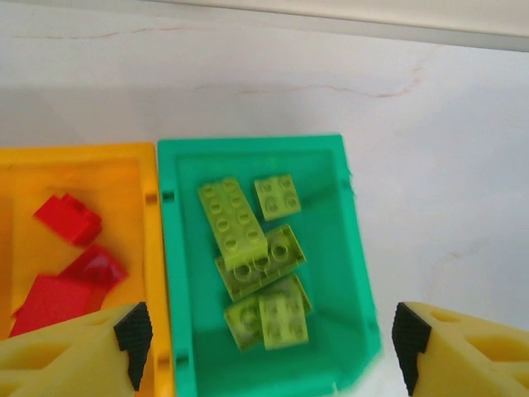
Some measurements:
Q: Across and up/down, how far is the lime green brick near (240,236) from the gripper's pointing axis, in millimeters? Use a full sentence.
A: To line the gripper up with the lime green brick near (240,236) in its own frame, it should move 20 mm left and 51 mm down.
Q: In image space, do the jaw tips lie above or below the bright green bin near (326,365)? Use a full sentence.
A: The jaw tips appear above the bright green bin near (326,365) in the photo.
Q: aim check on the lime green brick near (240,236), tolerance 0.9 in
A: nope
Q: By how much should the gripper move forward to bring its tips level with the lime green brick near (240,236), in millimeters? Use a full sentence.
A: The forward offset of the lime green brick near (240,236) from the gripper's fingertips along the gripper's pointing direction is 125 mm.
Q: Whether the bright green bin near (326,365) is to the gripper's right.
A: yep
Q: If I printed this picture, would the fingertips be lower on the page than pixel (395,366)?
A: Nope.
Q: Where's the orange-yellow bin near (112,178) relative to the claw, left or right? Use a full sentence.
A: The orange-yellow bin near (112,178) lies to the gripper's left.
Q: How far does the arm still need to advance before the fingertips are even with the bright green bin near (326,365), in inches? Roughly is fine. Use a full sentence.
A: Along the gripper's pointing direction, the bright green bin near (326,365) lies ahead of the fingertips by 3 in.
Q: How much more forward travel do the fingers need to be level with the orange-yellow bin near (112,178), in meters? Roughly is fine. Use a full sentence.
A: To be level with the orange-yellow bin near (112,178), the gripper must still advance 0.12 m.
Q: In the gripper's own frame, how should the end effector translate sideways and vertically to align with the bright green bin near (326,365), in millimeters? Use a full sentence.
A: Aligning the claw with the bright green bin near (326,365) in the gripper's own frame takes 41 mm right and 134 mm down.
